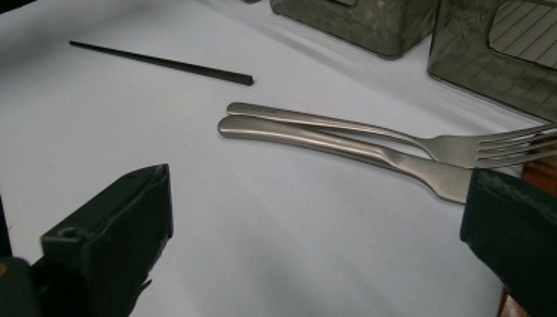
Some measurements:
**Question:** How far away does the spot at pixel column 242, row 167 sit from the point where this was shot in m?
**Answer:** 0.190

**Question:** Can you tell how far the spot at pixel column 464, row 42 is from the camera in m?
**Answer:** 0.182

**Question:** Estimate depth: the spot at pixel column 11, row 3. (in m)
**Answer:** 0.461

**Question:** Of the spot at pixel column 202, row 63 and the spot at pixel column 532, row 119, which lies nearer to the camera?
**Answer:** spot at pixel column 532, row 119

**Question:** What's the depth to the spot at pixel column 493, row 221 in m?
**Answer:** 0.077

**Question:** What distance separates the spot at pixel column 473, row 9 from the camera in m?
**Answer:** 0.168

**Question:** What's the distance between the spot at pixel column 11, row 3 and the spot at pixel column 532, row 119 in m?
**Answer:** 0.630

